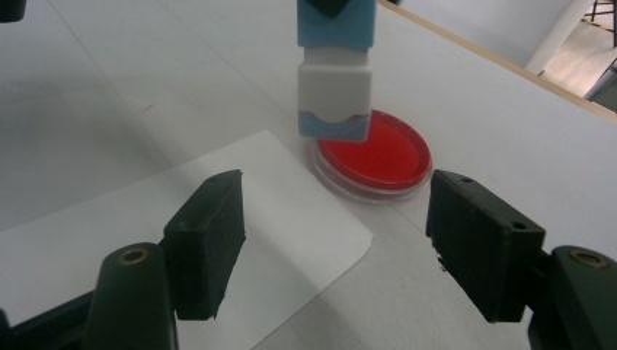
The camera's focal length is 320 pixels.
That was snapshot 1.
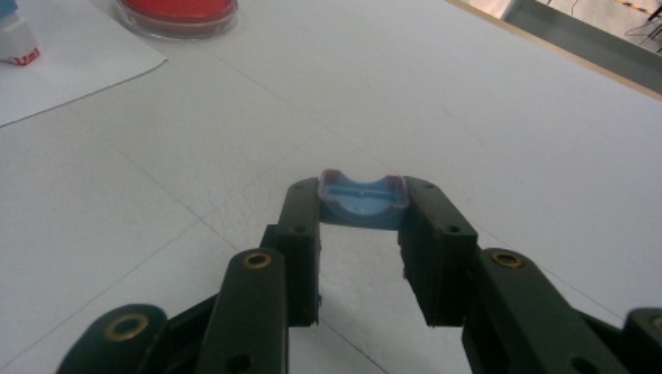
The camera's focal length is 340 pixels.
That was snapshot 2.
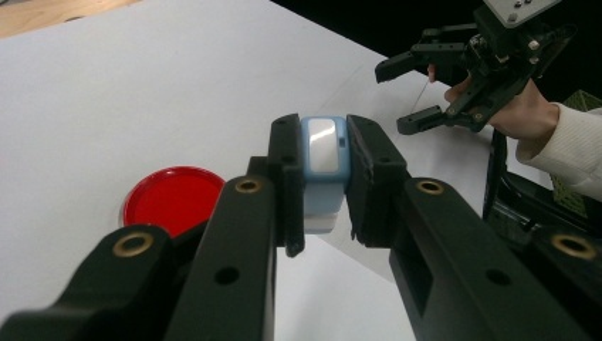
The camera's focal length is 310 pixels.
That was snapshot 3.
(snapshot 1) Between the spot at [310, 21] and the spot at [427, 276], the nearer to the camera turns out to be the spot at [310, 21].
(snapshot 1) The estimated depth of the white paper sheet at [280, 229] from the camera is 16.2 centimetres.
